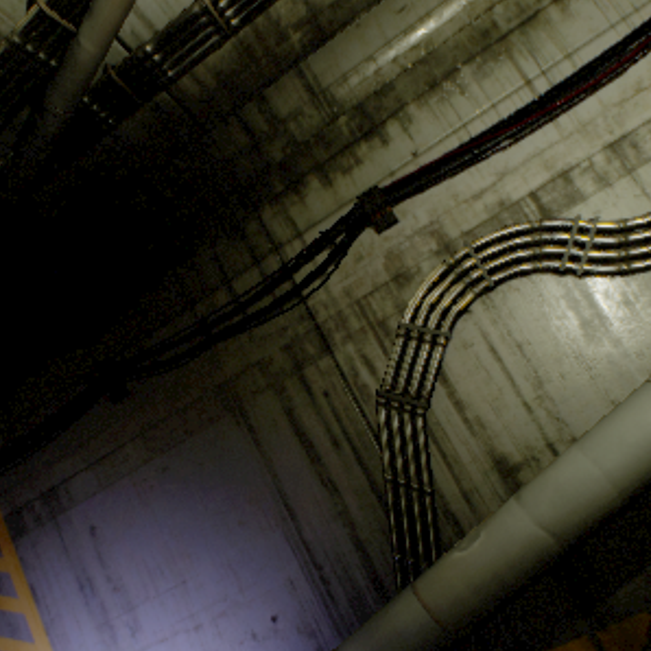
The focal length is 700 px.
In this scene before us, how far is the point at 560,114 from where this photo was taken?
6.13m

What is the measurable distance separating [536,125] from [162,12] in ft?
10.1

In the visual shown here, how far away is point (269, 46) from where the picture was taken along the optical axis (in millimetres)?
6128

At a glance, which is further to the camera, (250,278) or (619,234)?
(250,278)

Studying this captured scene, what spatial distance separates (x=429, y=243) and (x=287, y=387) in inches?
68.1

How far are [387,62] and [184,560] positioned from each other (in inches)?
191

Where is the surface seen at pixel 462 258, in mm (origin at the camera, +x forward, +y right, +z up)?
(6074, 1080, 497)

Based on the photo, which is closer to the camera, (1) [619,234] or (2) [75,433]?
(1) [619,234]

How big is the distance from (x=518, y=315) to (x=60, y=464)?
4.60 metres

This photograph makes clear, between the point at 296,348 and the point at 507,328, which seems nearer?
the point at 507,328

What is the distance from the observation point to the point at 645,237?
18.8 feet

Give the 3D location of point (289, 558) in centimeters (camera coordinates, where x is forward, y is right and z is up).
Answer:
(597, -33, -208)

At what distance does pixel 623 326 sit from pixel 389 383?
180 cm

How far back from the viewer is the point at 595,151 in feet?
19.8

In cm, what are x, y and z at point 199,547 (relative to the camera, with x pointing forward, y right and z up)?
(622, -118, -208)

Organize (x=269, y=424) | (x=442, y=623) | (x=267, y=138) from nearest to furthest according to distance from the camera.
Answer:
(x=442, y=623) < (x=269, y=424) < (x=267, y=138)

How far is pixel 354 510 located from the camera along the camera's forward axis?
591cm

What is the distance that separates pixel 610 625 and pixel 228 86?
17.3 ft

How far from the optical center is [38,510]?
22.2 feet

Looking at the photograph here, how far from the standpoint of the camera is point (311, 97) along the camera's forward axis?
6731 mm

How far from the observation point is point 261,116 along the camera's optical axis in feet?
22.1

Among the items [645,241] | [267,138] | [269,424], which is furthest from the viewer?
[267,138]

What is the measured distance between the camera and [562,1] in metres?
6.39
